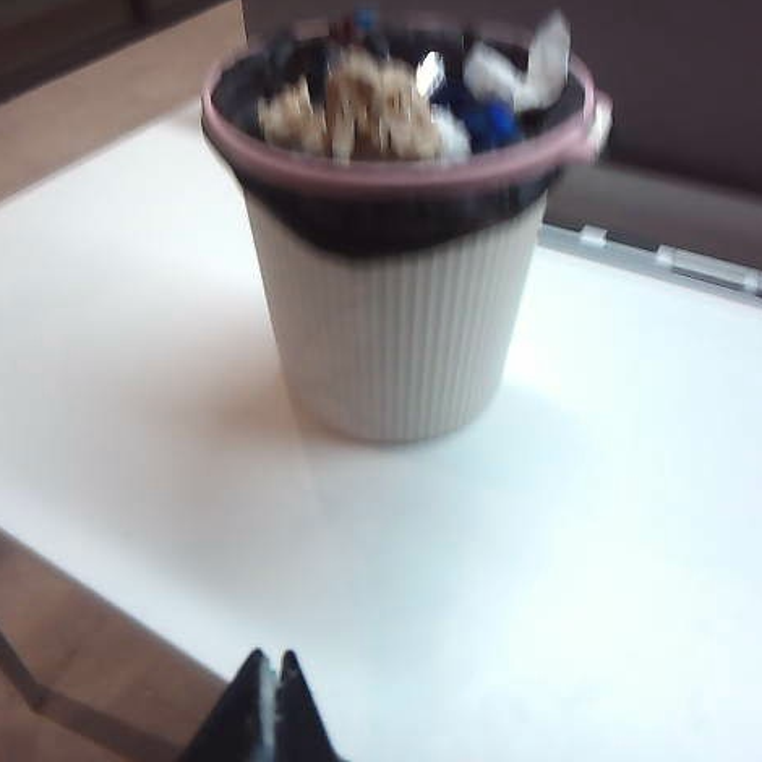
Operator: how far left or right do the fingers have to go to be in line with the trash can
Report lengths in centimeters. Roughly is fine. Use signs: + is right.
Robot: +4
Operator: How far forward along the gripper's pointing direction does the trash can sit relative to the gripper's fingertips, in centimeters? Roughly is fine.
Robot: 34
Operator: To get my fingers lined up with the white tissue @ <492, 77>, which way and how far do I move sideways, in centimeters? Roughly is fine. Use signs: + is right.
Robot: +10
Operator: What advance is still needed to bring the fingertips level with the white tissue @ <492, 77>, in centimeters? Roughly is fine.
Robot: 44
